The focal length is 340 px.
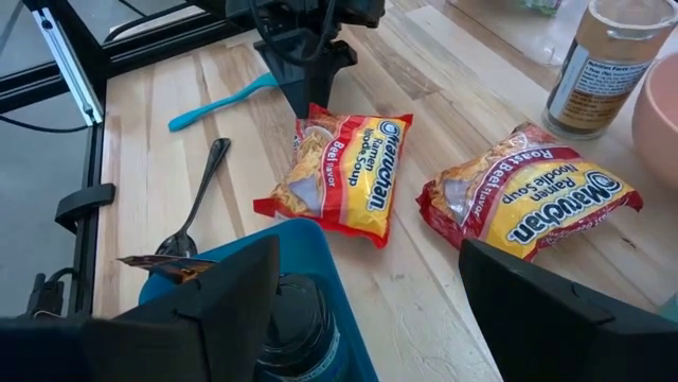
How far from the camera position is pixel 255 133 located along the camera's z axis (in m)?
0.40

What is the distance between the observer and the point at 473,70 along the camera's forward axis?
0.41 m

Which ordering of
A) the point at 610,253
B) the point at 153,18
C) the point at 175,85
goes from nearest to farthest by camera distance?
1. the point at 610,253
2. the point at 175,85
3. the point at 153,18

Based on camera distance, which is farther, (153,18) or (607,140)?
(153,18)

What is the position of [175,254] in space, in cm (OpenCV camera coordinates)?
(-14.0, 5.3, 29.3)

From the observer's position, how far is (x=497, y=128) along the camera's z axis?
353 millimetres

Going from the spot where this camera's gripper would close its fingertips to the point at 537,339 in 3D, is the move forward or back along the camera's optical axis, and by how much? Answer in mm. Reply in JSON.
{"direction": "back", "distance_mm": 38}

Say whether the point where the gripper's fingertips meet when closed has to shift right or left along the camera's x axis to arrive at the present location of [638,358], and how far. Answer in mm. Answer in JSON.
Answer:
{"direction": "right", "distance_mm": 33}

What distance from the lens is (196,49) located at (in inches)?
21.33

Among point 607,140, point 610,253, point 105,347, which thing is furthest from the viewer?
point 607,140

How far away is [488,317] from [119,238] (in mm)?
356

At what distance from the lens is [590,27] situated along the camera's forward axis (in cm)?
26.4

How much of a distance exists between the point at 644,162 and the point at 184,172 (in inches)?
16.79

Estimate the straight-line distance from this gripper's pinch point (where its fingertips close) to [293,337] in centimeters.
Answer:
7.0

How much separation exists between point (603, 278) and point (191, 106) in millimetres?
473

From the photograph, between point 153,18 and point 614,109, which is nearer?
point 614,109

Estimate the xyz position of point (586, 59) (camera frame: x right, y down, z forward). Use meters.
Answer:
(0.200, -0.107, 0.276)

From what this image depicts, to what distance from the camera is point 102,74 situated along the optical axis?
0.51 m

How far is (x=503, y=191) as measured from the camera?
0.24 meters

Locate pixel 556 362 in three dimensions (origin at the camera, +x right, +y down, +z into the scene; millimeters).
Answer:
(42, 33, 66)

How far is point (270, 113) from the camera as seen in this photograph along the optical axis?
0.42m

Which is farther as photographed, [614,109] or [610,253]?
[614,109]

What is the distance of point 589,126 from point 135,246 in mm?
440

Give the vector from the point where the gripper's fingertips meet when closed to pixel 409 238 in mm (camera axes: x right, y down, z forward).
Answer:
(49, 20, 184)

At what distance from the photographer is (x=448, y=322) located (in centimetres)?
24.8

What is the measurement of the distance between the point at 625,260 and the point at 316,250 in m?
0.23

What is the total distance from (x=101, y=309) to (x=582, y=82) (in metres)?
0.45
